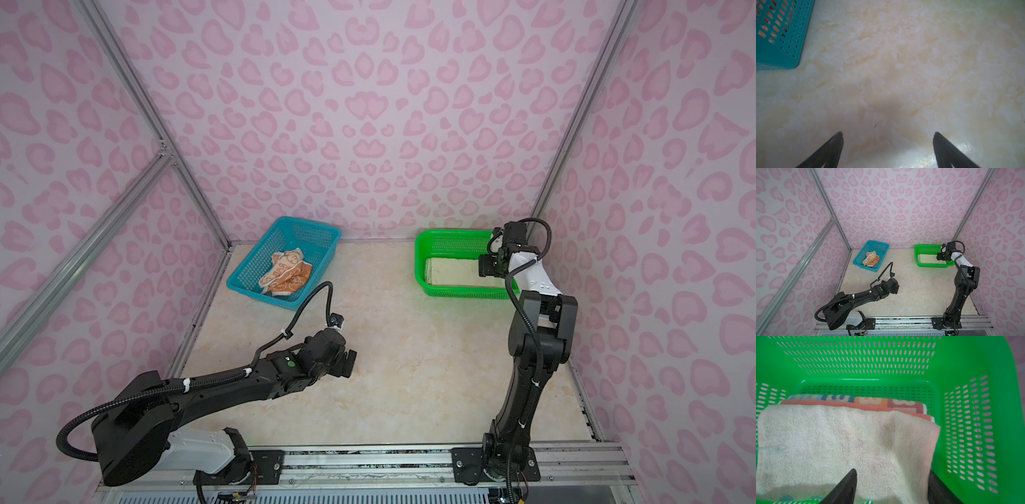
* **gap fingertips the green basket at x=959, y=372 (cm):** 16.8
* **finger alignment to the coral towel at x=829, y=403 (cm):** 10.0 to the left / 3.9 up
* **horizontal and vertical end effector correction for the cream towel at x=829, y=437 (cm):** 8.7 to the left / 0.3 up
